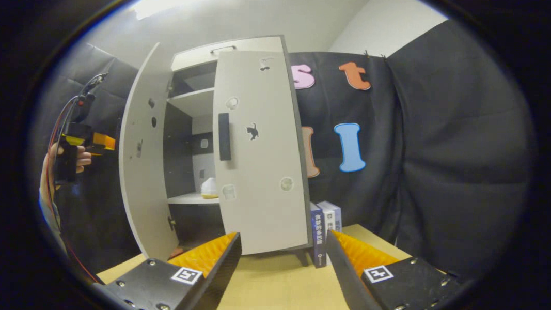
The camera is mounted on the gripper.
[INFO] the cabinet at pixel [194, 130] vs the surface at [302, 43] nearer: the cabinet at pixel [194, 130]
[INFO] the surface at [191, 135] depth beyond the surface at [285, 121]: 30.7 cm
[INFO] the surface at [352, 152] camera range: 88.6 cm
